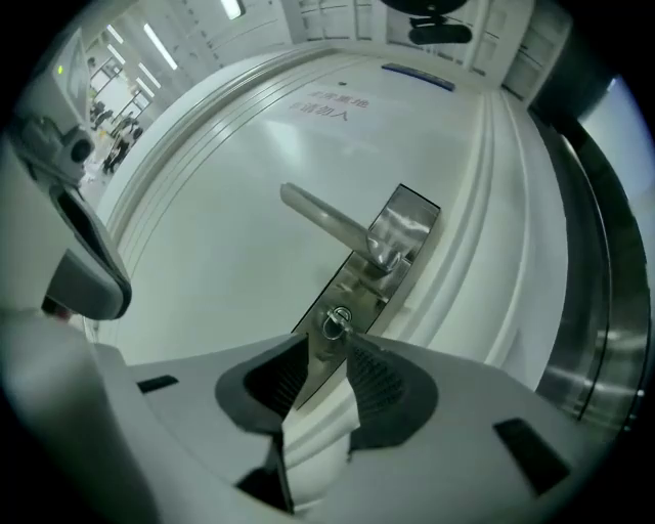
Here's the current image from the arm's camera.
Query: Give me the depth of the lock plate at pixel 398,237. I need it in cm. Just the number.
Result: 18.1
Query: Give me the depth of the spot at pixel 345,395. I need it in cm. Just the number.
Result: 12.7
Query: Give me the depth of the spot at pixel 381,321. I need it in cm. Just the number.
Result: 15.8
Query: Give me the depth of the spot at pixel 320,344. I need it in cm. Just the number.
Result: 15.7
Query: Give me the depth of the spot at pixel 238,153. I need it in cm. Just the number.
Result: 27.3
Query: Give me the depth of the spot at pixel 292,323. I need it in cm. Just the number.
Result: 17.6
